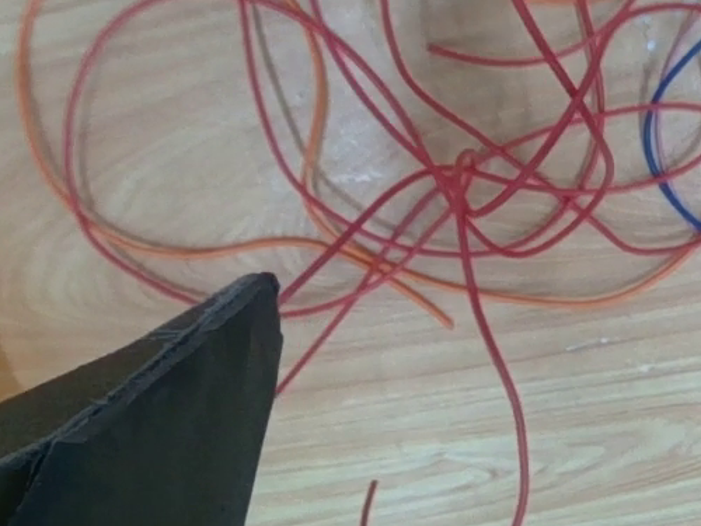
Query: Depth of point <610, 466> from the viewer?
[A] 156mm
[B] 282mm
Result: [B]
Query: Depth of point <351, 96> from the viewer?
[A] 256mm
[B] 117mm
[C] 53mm
[D] 562mm
Result: [A]
Query: Depth of point <396, 373> from the viewer?
[A] 480mm
[B] 166mm
[C] 282mm
[D] 818mm
Result: [C]
Query: Depth of point <317, 84> from the viewer?
[A] 549mm
[B] 257mm
[C] 2517mm
[D] 1176mm
Result: [B]
